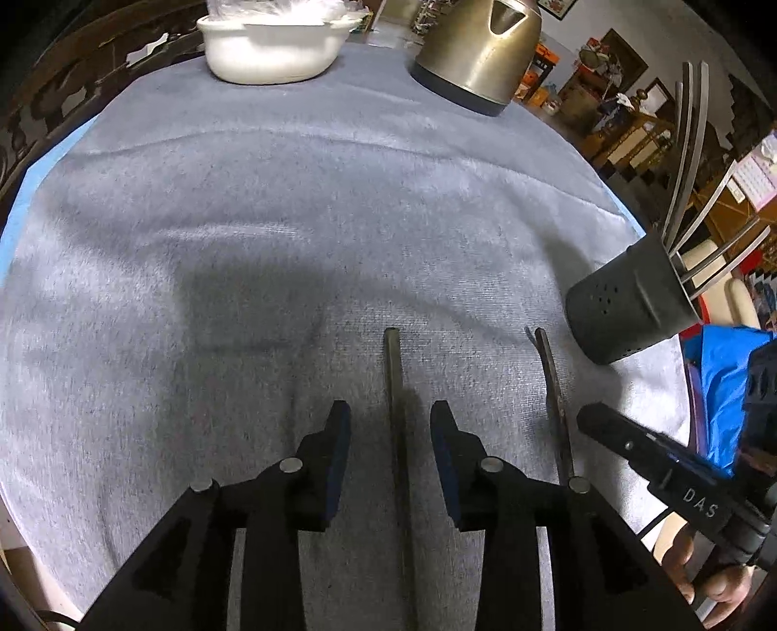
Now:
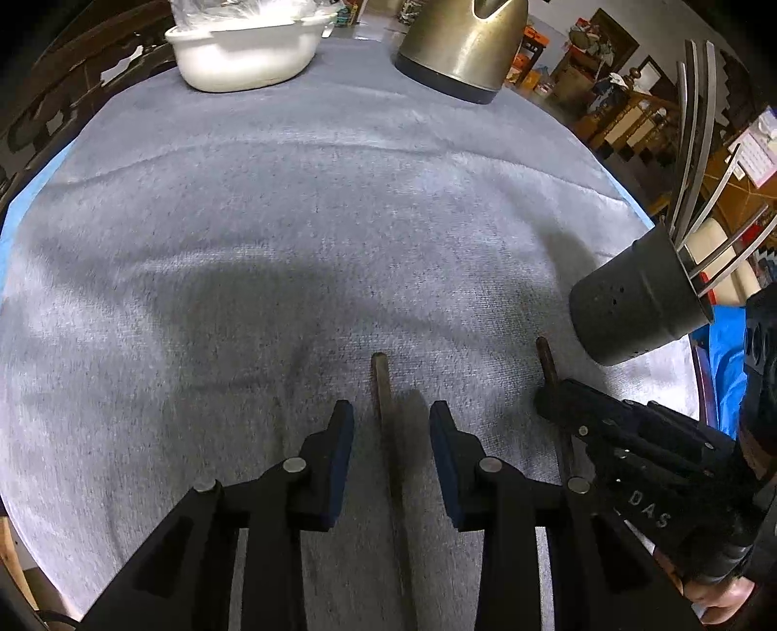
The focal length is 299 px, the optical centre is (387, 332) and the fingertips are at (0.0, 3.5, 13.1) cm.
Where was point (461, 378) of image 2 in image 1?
[466, 358]
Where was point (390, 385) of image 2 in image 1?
[401, 359]
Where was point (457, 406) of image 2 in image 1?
[461, 386]
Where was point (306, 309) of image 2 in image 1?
[325, 284]
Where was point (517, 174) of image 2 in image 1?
[522, 182]
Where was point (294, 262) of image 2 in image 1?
[315, 242]
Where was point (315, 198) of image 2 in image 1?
[335, 187]
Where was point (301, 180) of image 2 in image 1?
[322, 170]
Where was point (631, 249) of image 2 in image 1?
[626, 253]
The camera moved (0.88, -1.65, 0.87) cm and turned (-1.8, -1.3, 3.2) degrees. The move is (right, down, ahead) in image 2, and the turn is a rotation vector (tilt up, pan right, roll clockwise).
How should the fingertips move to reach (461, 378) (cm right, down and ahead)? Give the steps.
Match in image 1: (466, 358)
Lens distortion: small
With the camera's turn undone = (466, 358) rotated by (1.8, 1.3, -3.2) degrees = (474, 344)
Parallax in y = 344 - 378 = -34 px
Pixels from centre = 344 - 332 = 12 px
Depth = (focal length * move down - pixels from centre * move ahead) / parallax = (299 * (-1.65) - 12 * 0.87) / (-34) = (-493.35 - 10.44) / (-34) = -503.79 / (-34) = 14.8 cm
Right of the camera = (x - centre x) * depth / focal length = (461 - 387) * 14.8 / 299 = 3.7 cm
Down from the camera = (y - centre y) * depth / focal length = (378 - 332) * 14.8 / 299 = 2.3 cm
Offset = (right, down, depth) - fingertips = (3.7, 2.3, 14.8) - (0.0, 3.5, 13.1) = (3.7, -1.2, 1.7) cm
Between the fingers? no
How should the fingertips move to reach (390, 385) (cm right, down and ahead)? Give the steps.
Match in image 1: (401, 359)
Lens distortion: small
With the camera's turn undone = (401, 359) rotated by (1.8, 1.3, -3.2) degrees = (409, 349)
Parallax in y = 349 - 385 = -36 px
Pixels from centre = 349 - 332 = 17 px
Depth = (focal length * move down - pixels from centre * move ahead) / parallax = (299 * (-1.65) - 17 * 0.87) / (-36) = (-493.35 - 14.79) / (-36) = -508.14 / (-36) = 14.1 cm
Right of the camera = (x - centre x) * depth / focal length = (390 - 387) * 14.1 / 299 = 0.1 cm
Down from the camera = (y - centre y) * depth / focal length = (385 - 332) * 14.1 / 299 = 2.5 cm
Offset = (right, down, depth) - fingertips = (0.1, 2.5, 14.1) - (0.0, 3.5, 13.1) = (0.1, -1.0, 1.0) cm
Between the fingers? maybe
